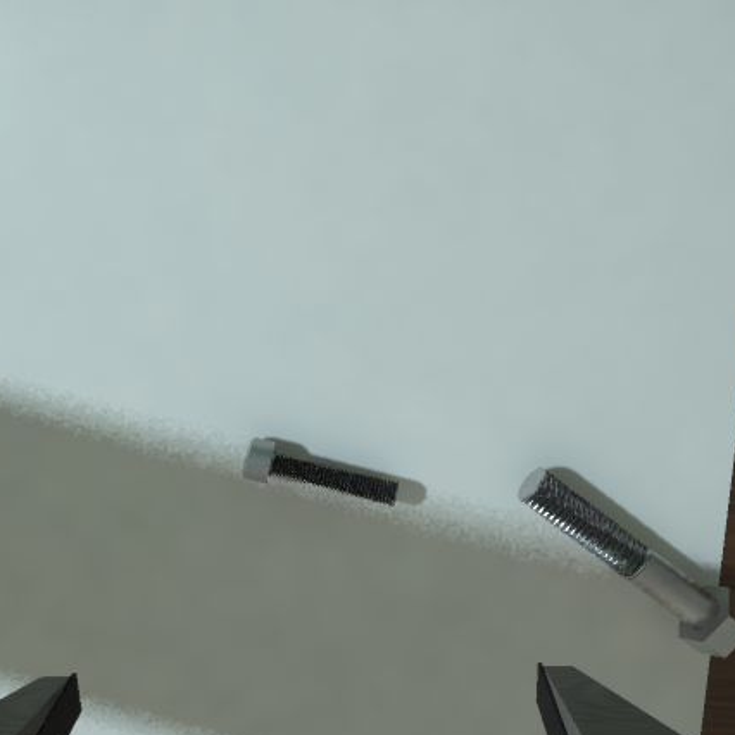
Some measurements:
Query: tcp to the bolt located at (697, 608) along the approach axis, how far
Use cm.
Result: 11 cm
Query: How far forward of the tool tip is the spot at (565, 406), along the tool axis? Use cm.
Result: 12 cm
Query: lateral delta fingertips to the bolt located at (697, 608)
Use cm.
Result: Right: 11 cm
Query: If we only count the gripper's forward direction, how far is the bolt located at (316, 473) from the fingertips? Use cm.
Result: 11 cm
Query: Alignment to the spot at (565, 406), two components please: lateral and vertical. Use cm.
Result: Right: 7 cm and up: 1 cm
